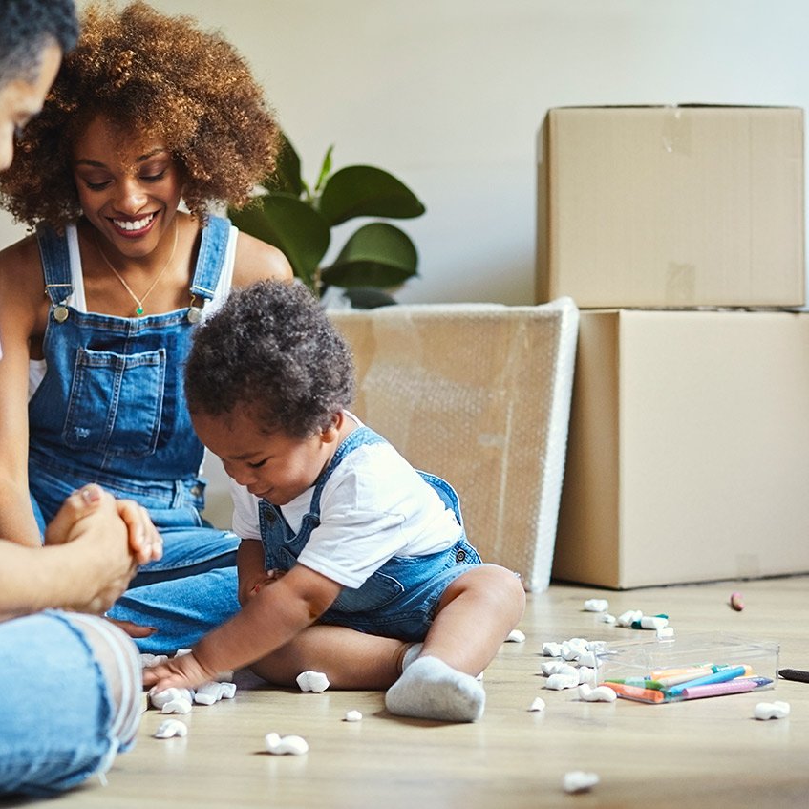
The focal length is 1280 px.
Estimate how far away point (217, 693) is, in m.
1.290
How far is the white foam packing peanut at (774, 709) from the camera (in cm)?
119.1
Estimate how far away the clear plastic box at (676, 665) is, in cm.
137.4
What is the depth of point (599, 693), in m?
1.283
